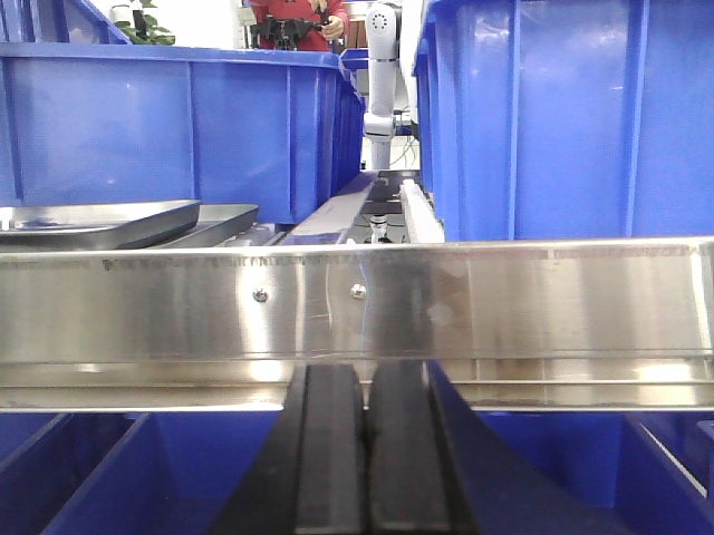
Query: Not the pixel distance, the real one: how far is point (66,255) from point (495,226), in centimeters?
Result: 24.6
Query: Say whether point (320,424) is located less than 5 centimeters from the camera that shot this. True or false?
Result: false
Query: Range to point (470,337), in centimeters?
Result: 29.3
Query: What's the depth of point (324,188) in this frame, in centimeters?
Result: 61.7
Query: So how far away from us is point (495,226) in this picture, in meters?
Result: 0.330
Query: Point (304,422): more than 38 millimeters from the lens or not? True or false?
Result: true
